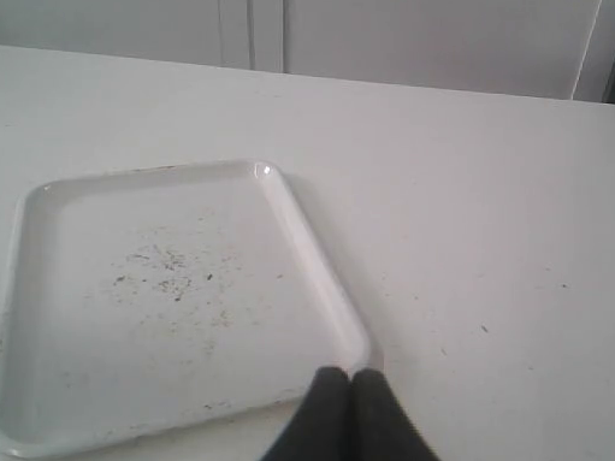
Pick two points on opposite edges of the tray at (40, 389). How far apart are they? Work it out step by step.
Physical size ≈ 19.9 cm
Edge pixels: (0, 333), (323, 255)
Size in pixels = √((323 - 0)² + (333 - 255)²) = 332 px
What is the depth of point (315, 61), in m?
0.77
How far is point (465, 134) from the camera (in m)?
0.59
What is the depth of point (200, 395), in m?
0.32
